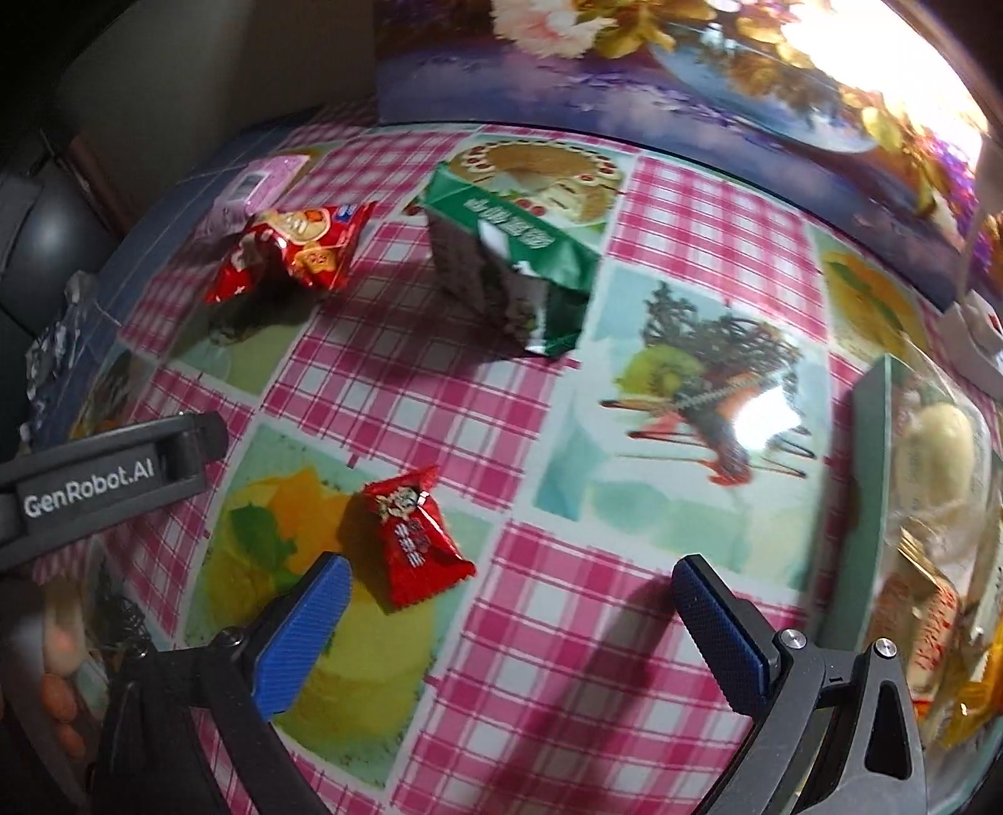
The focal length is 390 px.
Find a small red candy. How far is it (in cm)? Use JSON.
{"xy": [414, 540], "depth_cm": 11.3}
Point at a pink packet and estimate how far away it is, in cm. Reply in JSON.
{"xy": [254, 189], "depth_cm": 18.2}
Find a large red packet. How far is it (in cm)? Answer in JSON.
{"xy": [295, 251], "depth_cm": 14.2}
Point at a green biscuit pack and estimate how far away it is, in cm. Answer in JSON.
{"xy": [511, 267], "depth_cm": 11.3}
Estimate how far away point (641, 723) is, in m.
0.10
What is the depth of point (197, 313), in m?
0.18
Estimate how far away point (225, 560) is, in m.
0.13
